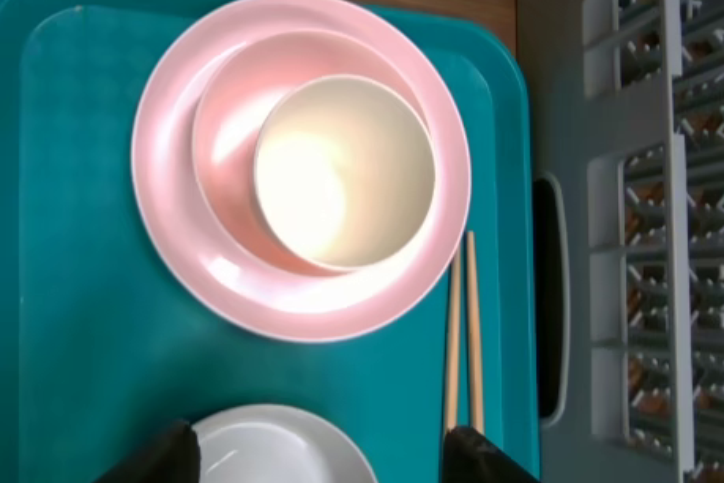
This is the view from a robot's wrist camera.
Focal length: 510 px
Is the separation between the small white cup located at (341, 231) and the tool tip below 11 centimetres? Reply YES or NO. NO
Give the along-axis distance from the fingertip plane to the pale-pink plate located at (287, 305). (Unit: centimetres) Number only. 16.4
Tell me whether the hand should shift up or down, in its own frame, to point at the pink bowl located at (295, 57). up
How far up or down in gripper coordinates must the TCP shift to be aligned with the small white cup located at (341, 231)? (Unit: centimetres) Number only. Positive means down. 3.5
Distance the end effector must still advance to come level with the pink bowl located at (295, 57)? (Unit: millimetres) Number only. 199
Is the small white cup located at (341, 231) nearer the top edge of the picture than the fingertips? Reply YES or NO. YES
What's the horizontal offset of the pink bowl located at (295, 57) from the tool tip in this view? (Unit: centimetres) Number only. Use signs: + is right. -1.3
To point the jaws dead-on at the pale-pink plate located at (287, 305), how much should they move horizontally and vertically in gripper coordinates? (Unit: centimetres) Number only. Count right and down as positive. -1.8, 6.7
